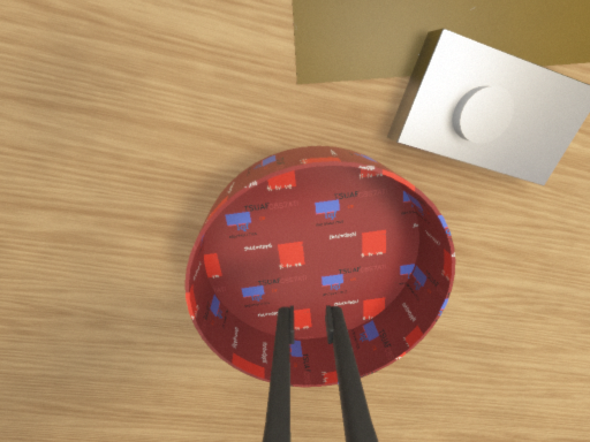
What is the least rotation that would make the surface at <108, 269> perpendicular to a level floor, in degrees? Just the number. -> 90
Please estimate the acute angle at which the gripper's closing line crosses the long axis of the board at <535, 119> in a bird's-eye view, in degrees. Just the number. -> 16
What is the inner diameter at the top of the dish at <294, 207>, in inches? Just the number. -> 5.5
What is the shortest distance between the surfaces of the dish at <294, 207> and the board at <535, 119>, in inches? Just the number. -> 0.5
